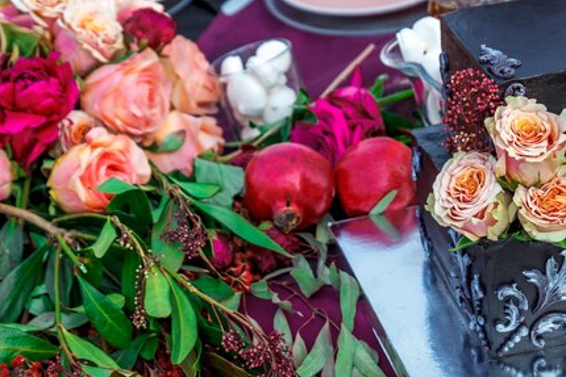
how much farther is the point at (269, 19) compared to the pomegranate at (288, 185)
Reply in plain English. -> The point at (269, 19) sits deeper in the scene than the pomegranate at (288, 185), by 0.44 m.
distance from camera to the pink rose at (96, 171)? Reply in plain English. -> From the lens, the pink rose at (96, 171) is about 1.53 m away.
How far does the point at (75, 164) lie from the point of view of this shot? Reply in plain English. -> The distance between the lens and the point at (75, 164) is 1.53 m.
